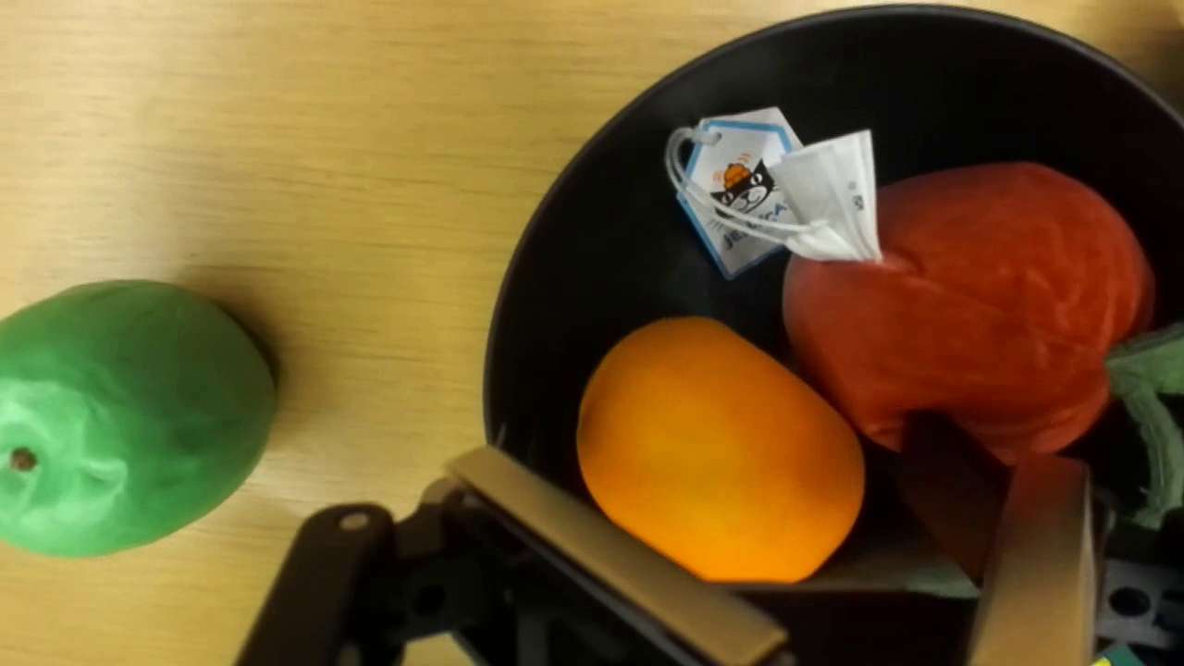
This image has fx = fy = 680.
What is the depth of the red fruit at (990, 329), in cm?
14.8
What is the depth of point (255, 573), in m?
0.257
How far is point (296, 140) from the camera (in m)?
0.213
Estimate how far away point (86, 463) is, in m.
0.169
